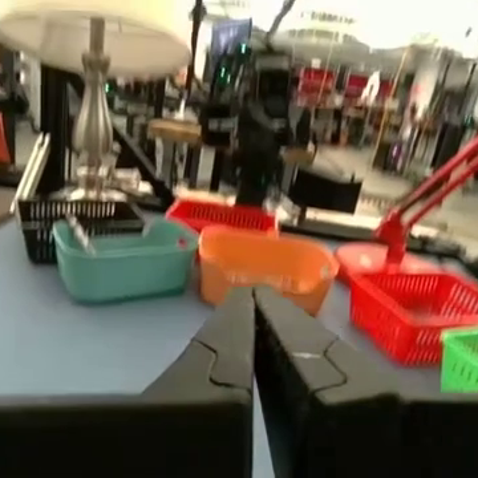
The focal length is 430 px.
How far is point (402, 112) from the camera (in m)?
3.453
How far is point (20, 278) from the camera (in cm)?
47.9
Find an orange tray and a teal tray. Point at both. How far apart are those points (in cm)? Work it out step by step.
Orange tray: pixel (248, 258), depth ≈ 55.7 cm
Teal tray: pixel (136, 266), depth ≈ 45.0 cm
Gap in the image plane ≈ 12.7 cm
Depth gap = 55.7 − 45.0 = 10.7 cm
Straight-line distance = √(gap in the image plane² + depth gap²) = √(12.7² + 10.7²) = 16.6 cm
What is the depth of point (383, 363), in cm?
41.8
